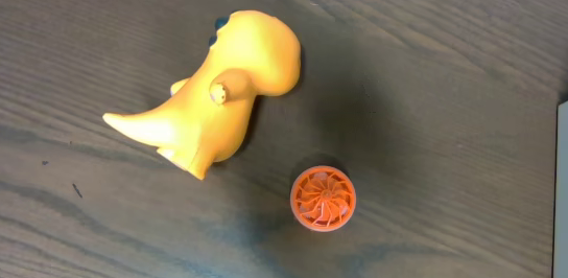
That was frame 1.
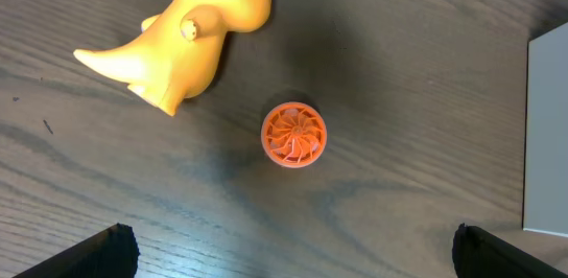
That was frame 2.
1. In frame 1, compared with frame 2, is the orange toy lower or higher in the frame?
lower
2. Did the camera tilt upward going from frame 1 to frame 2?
no
